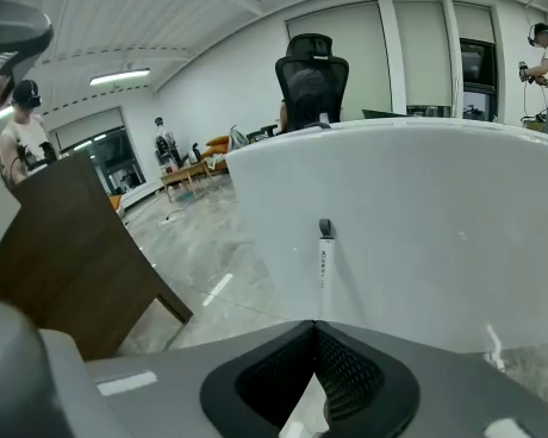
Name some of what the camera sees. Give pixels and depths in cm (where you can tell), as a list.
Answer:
- tub wall [446, 231]: 15.8 cm
- office chair [311, 83]

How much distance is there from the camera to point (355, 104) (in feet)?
8.05

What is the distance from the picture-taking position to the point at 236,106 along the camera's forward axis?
3.39 meters

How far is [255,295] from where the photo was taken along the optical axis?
72.6 cm

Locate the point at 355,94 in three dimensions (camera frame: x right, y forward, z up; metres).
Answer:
(1.208, 2.382, 2.044)

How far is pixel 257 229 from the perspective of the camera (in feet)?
1.04

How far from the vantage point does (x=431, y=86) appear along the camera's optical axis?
66.52 inches

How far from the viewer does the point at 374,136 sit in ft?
0.53

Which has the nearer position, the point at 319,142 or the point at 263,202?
the point at 319,142

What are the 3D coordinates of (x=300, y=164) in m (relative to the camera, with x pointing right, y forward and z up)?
(0.032, 0.223, 0.069)

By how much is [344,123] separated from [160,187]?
17.141ft

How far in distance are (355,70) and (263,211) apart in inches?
127.67

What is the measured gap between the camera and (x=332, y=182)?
211 millimetres

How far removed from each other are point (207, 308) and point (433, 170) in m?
0.88

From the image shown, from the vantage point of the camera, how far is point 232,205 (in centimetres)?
182.1

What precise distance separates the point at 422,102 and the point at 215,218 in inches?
128.23

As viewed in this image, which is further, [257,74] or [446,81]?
[257,74]

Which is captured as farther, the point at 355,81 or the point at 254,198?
the point at 355,81
